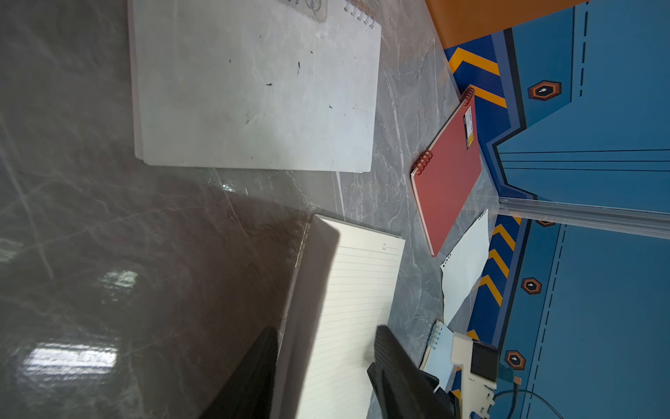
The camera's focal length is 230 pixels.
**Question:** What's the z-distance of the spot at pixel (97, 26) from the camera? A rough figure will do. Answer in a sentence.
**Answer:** It's roughly 5 inches from the lens.

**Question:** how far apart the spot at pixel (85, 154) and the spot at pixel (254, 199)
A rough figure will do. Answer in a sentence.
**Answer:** That's roughly 4 inches.

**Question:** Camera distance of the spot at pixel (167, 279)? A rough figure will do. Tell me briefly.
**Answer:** Somewhere near 6 inches.

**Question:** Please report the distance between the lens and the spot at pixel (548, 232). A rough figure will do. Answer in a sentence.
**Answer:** It's about 27 inches away.

